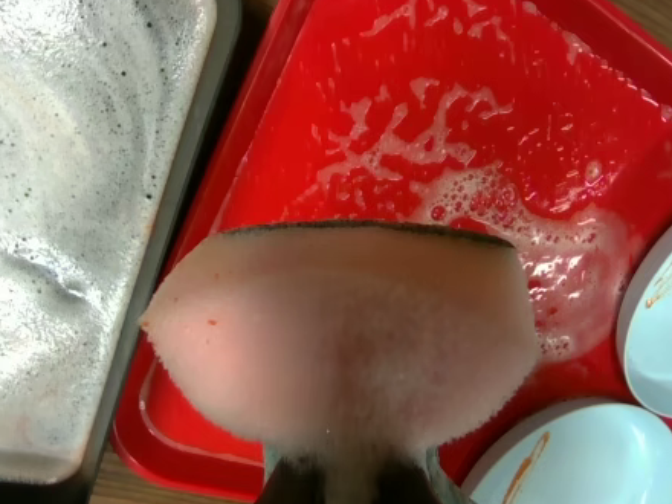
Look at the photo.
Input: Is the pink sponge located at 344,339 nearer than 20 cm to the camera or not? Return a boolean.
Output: True
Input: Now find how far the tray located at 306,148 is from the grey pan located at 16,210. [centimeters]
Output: Around 12.0 cm.
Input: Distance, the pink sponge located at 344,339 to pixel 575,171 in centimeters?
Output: Around 22.1 cm.
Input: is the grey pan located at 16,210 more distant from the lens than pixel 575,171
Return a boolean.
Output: False
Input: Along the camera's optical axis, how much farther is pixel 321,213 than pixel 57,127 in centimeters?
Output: Around 3.6 cm.
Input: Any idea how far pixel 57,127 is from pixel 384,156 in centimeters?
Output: Around 13.4 cm.
